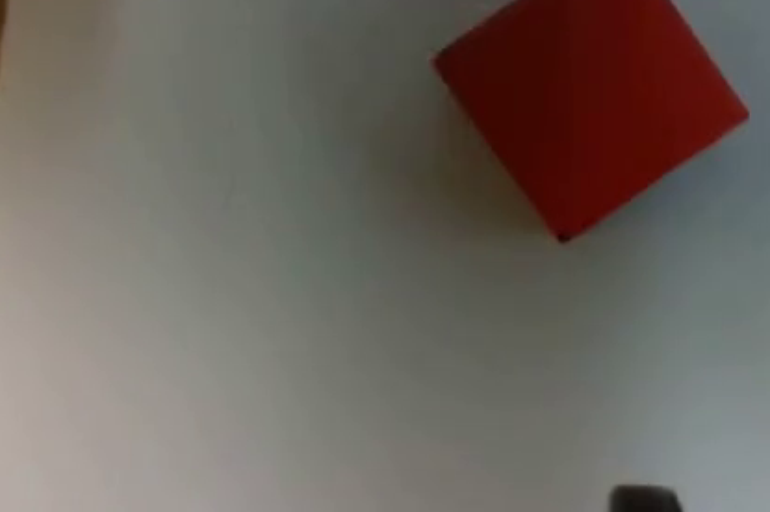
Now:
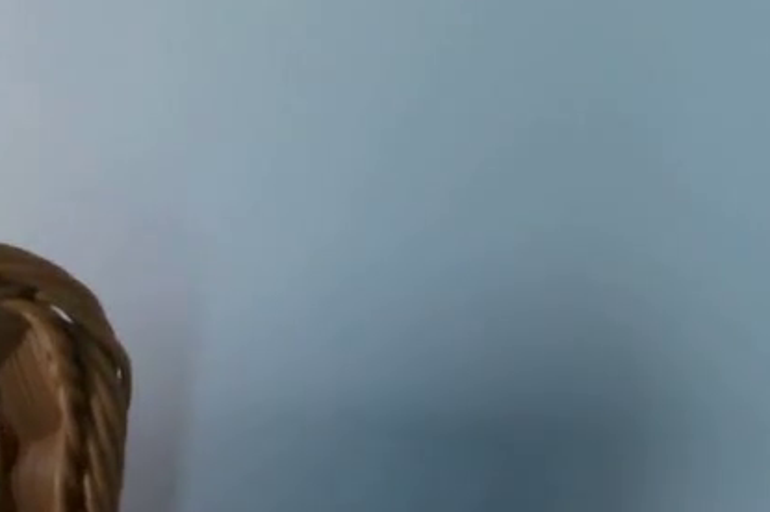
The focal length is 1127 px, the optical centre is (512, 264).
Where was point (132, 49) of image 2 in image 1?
out of view
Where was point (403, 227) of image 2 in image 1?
out of view
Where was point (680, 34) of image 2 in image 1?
out of view
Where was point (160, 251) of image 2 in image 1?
out of view
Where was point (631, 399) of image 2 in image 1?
out of view
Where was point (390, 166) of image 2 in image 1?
out of view
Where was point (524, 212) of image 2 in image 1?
out of view
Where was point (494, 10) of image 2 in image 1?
out of view
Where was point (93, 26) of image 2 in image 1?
out of view
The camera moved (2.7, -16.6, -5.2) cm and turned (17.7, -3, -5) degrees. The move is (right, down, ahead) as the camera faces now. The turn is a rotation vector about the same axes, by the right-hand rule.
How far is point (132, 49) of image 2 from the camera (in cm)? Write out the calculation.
Match in image 1: out of view, so can't triangulate
Estimated depth ≈ 44.5 cm
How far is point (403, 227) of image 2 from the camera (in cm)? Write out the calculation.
Match in image 1: out of view, so can't triangulate
Estimated depth ≈ 41.2 cm
